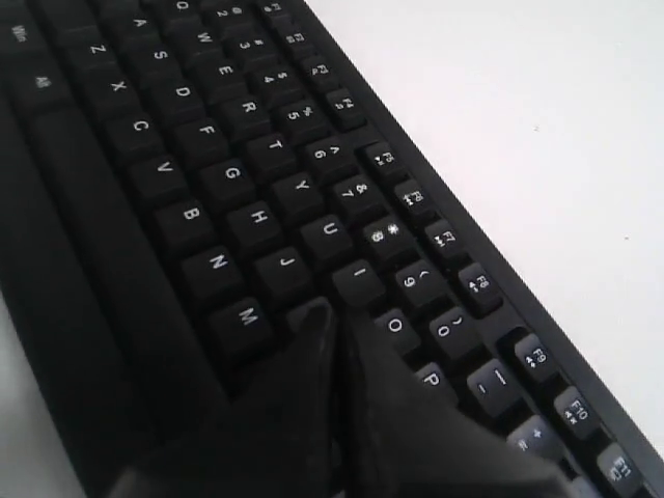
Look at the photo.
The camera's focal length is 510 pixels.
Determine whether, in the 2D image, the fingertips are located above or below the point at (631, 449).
Above
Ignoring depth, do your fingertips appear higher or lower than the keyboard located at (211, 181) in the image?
Lower
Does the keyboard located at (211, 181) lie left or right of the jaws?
Left
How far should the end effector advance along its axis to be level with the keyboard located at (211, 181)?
About 6.1 cm
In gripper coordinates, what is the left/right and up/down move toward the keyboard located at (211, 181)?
Left 4.0 cm / up 3.0 cm
